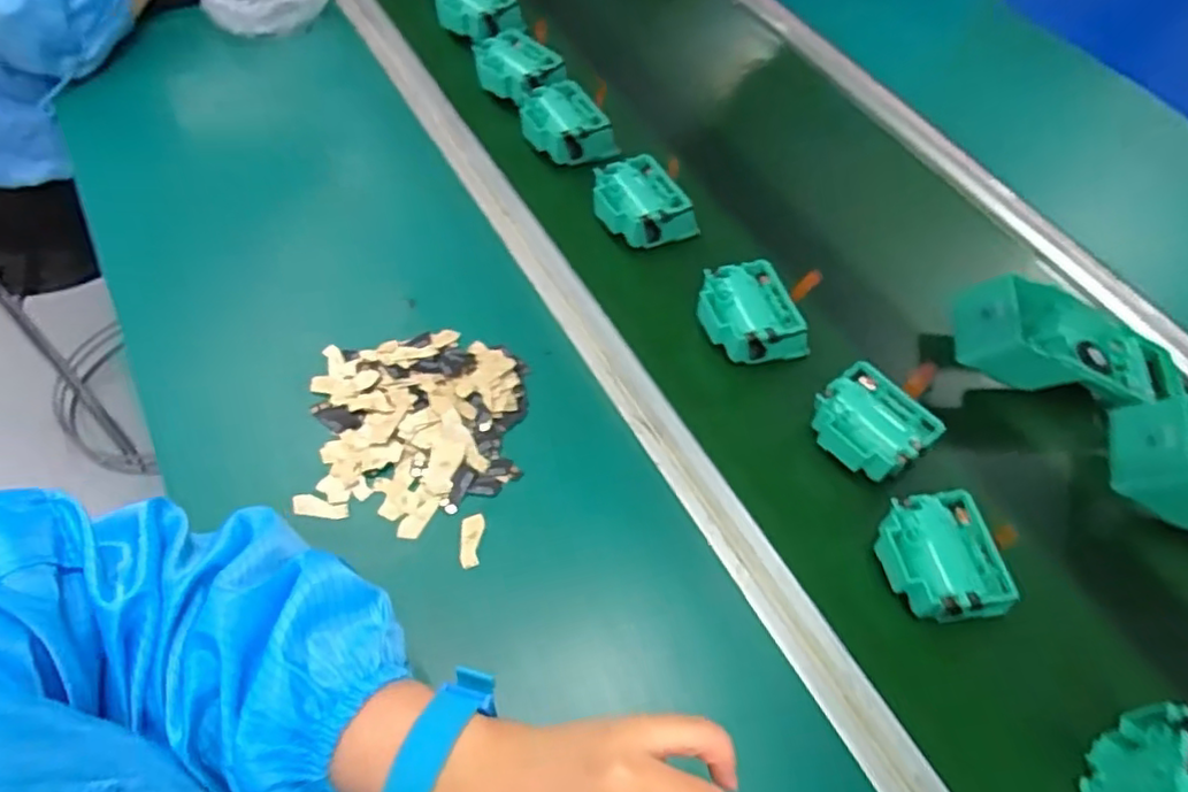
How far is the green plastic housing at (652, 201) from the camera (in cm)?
61.2
